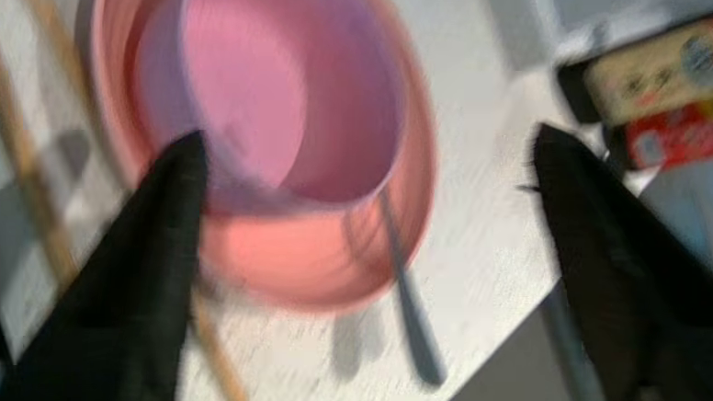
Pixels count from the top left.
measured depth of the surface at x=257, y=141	0.244 metres
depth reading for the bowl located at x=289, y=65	0.260 metres
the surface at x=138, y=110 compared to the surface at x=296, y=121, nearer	the surface at x=138, y=110
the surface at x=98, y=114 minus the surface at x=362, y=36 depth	-0.049 metres
